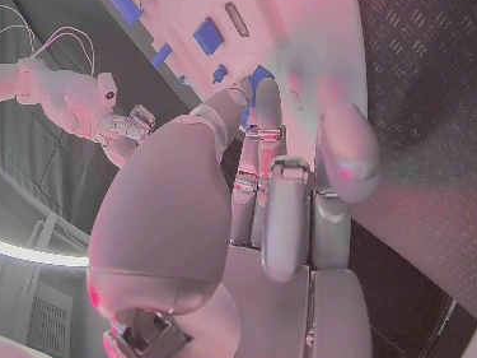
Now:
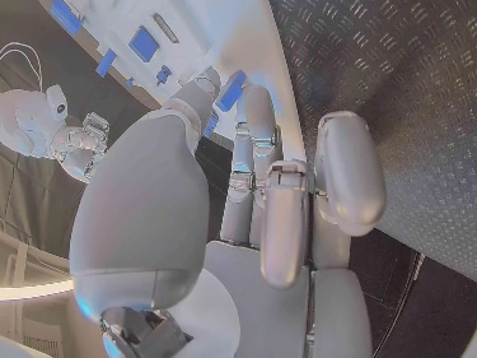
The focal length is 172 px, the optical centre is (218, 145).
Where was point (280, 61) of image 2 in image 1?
[360, 68]
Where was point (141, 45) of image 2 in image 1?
[206, 36]
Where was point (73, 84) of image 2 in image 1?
[122, 78]
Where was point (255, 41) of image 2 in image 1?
[336, 42]
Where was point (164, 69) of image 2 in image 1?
[221, 68]
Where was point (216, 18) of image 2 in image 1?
[298, 13]
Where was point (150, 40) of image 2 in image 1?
[216, 32]
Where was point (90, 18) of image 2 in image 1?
[150, 10]
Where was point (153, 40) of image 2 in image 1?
[218, 33]
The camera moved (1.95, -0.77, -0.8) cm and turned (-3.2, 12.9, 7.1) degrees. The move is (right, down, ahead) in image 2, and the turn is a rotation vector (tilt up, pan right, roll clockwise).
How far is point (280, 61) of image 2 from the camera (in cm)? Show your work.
Match in image 1: (360, 68)
Lens distortion: too large to triangulate
Estimated depth ≈ 9.5 cm
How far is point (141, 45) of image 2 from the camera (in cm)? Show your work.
Match in image 1: (206, 36)
Lens distortion: too large to triangulate
Estimated depth ≈ 12.9 cm
